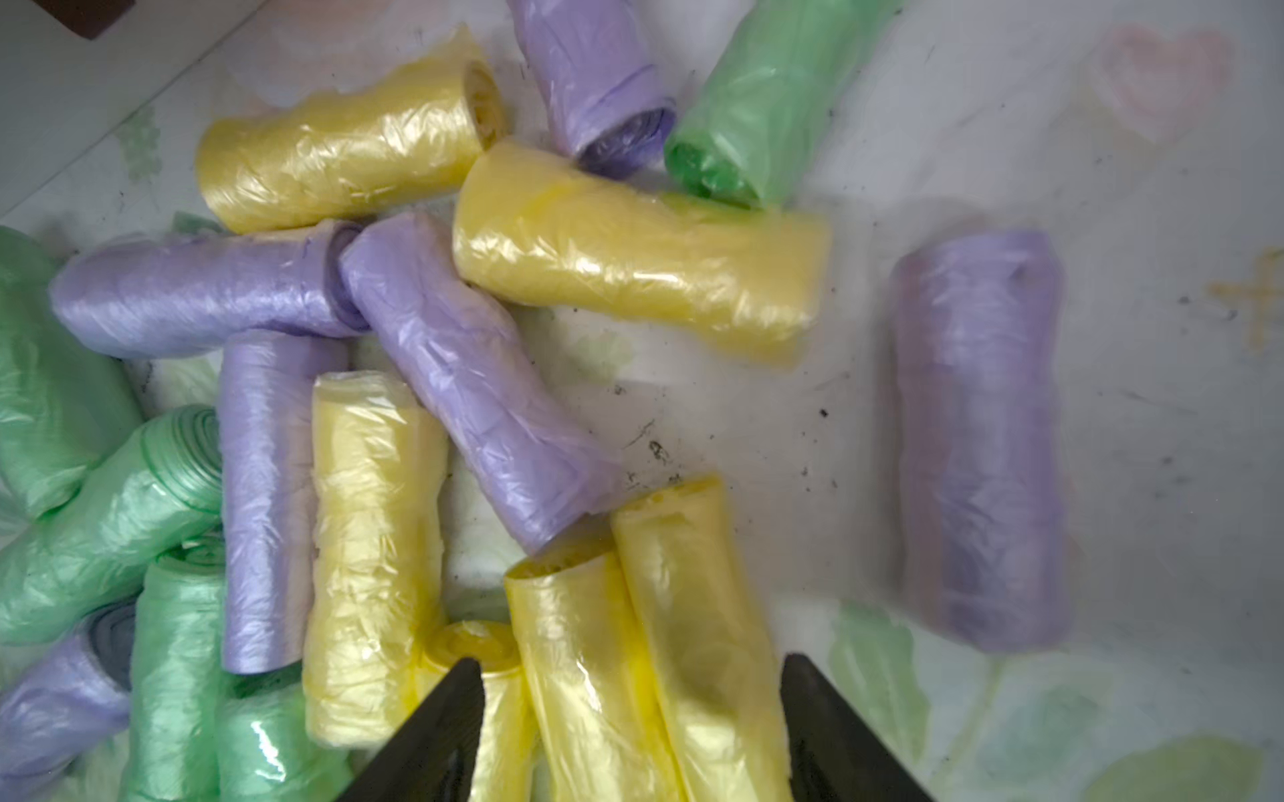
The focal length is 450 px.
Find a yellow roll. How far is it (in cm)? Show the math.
Location: (354, 154)
Edges: (208, 205), (498, 93)
Apparent size = √((498 - 208)² + (205 - 93)²) = 311 px
Actual size ≈ 10.0 cm
Depth = focal length · actual size / apparent size = 450 · 10.0 / 311 = 14.5 cm
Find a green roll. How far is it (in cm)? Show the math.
Location: (742, 143)
Edges: (723, 53), (830, 117)
Apparent size = √((830 - 723)² + (117 - 53)²) = 125 px
Actual size ≈ 3.4 cm
Depth = focal length · actual size / apparent size = 450 · 3.4 / 125 = 12.2 cm
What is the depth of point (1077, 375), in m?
0.136
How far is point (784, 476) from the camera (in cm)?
14.8
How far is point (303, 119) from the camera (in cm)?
13.8
